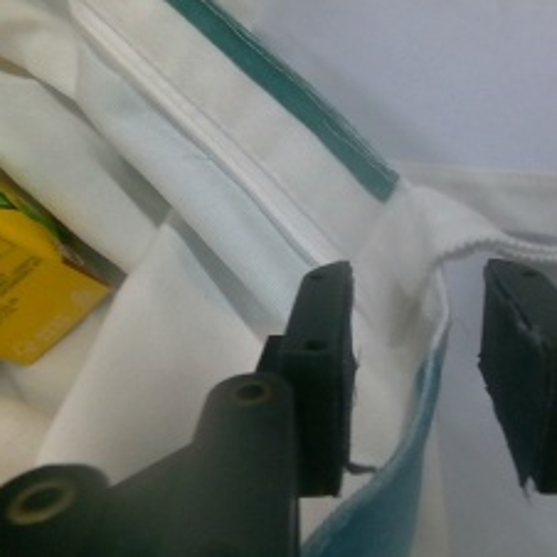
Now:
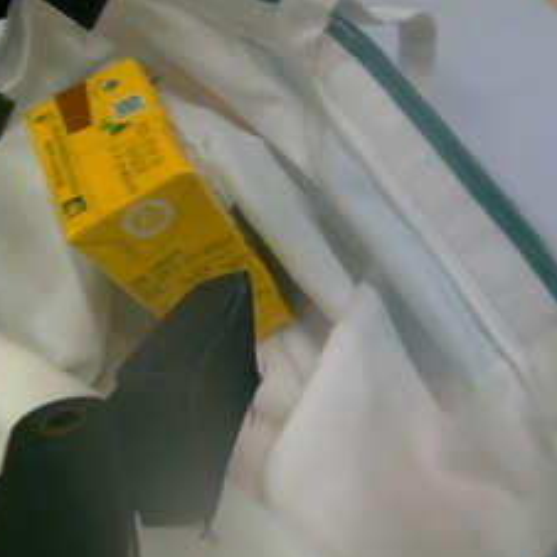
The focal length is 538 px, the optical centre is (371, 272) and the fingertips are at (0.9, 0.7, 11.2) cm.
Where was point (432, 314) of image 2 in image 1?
[228, 240]
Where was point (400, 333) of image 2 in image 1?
[212, 277]
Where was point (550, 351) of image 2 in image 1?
[374, 256]
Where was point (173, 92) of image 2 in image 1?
out of view
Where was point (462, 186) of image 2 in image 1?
[243, 72]
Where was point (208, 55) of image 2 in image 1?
out of view
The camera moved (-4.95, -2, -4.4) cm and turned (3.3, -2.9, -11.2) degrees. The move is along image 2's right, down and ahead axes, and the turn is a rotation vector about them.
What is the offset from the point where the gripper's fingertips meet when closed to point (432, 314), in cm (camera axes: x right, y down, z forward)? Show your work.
Match in image 1: (228, 240)
Lens distortion: small
With the camera's turn undone = (228, 240) rotated by (-3.3, 2.9, 11.2) degrees = (263, 247)
Shift in x = 263 - 432 = -169 px
Pixels from centre = 263 - 371 = -108 px
Depth = (focal length * move right - pixels from centre * move ahead) / shift = (538 * (-4.95) - (-108) * (-4.4)) / (-169) = (-2663.1 - 475.2) / (-169) = -3138.3 / (-169) = 18.6 cm
Right of the camera = (x - centre x) * depth / focal length = (432 - 371) * 18.6 / 538 = 2.1 cm
Down from the camera = (y - centre y) * depth / focal length = (314 - 272) * 18.6 / 538 = 1.5 cm
From the fingertips = (right, down, depth) - fingertips = (2.1, 1.5, 18.6) - (0.9, 0.7, 11.2) = (1.2, 0.8, 7.4) cm
Between the fingers? no
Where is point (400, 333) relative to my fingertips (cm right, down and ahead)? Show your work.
Match in image 1: (212, 277)
Lens distortion: small
With the camera's turn undone = (212, 277) rotated by (-3.3, 2.9, 11.2) degrees = (240, 280)
Shift in x = 240 - 400 = -160 px
Pixels from centre = 240 - 371 = -131 px
Depth = (focal length * move right - pixels from centre * move ahead) / shift = (538 * (-4.95) - (-131) * (-4.4)) / (-160) = (-2663.1 - 576.4) / (-160) = -3239.5 / (-160) = 20.2 cm
Right of the camera = (x - centre x) * depth / focal length = (400 - 371) * 20.2 / 538 = 1.1 cm
Down from the camera = (y - centre y) * depth / focal length = (333 - 272) * 20.2 / 538 = 2.3 cm
From the fingertips = (right, down, depth) - fingertips = (1.1, 2.3, 20.2) - (0.9, 0.7, 11.2) = (0.2, 1.6, 9.0) cm
Between the fingers? no
